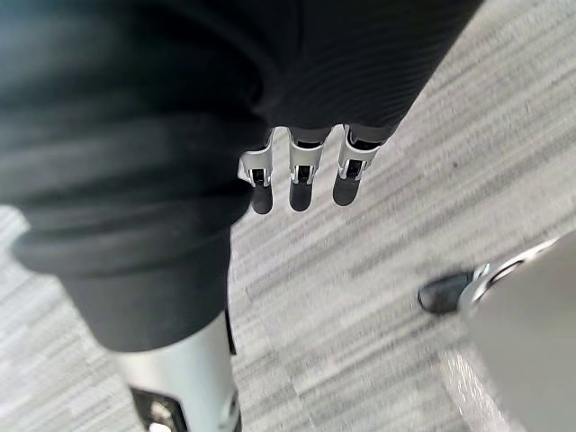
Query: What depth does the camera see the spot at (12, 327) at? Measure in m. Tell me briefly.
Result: It's about 0.897 metres away.
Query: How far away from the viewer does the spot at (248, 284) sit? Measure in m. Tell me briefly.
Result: It's about 0.664 metres away.
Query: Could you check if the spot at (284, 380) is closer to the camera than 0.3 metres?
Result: No.
